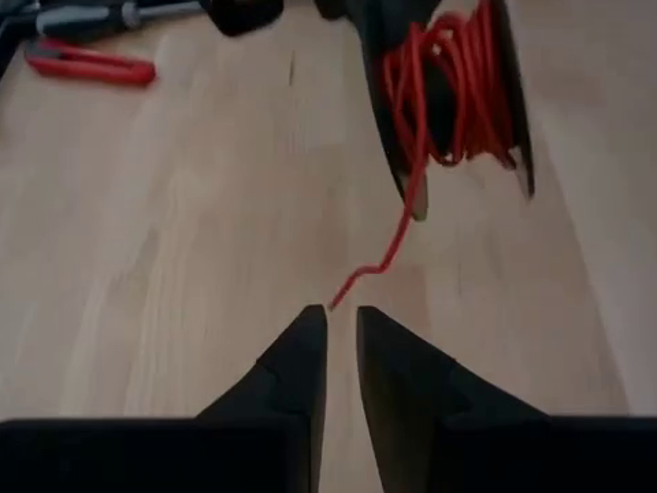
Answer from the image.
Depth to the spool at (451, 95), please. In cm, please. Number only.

13.2

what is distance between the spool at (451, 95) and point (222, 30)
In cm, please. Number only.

14.5

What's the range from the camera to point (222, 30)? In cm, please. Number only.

22.5

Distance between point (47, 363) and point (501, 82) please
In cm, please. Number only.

28.1

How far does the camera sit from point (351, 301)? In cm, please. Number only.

25.1

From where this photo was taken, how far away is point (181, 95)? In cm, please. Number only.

35.8

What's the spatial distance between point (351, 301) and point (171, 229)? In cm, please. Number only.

13.3

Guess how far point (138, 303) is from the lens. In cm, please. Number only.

27.0

